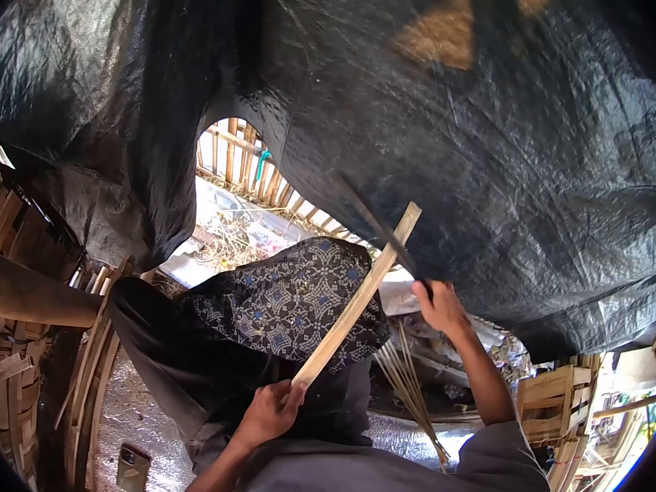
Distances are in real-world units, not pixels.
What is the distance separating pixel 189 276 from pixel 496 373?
1.094 metres

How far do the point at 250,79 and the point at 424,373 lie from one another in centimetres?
154.9

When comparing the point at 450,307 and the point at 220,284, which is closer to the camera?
the point at 450,307

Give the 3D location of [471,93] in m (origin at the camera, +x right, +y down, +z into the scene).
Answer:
(0.265, -0.275, 0.341)

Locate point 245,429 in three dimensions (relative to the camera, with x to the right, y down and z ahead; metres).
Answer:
(-0.106, 0.245, 0.255)

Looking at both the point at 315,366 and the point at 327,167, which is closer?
the point at 315,366

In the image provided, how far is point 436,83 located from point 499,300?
29.61 inches

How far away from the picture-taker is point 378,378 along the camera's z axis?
113.2 centimetres

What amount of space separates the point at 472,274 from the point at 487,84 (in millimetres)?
597

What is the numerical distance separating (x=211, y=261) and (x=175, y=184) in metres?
0.622

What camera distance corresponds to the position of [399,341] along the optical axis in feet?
3.815

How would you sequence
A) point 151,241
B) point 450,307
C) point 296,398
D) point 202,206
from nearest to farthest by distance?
point 296,398
point 450,307
point 151,241
point 202,206

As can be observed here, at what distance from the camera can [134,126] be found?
0.897 feet

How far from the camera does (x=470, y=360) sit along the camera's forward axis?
0.339m

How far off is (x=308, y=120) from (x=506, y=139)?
0.436 meters

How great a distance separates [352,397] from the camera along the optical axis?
37.9 cm

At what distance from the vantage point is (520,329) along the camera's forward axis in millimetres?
943

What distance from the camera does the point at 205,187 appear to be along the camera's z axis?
116.4cm

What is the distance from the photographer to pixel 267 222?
1237 mm

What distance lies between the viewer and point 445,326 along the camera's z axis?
0.378 meters

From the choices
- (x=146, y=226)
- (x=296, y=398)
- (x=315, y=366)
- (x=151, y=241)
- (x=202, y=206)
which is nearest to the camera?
(x=296, y=398)

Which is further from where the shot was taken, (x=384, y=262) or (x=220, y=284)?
(x=220, y=284)

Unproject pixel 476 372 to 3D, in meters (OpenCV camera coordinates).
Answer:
(0.248, 0.212, 0.326)
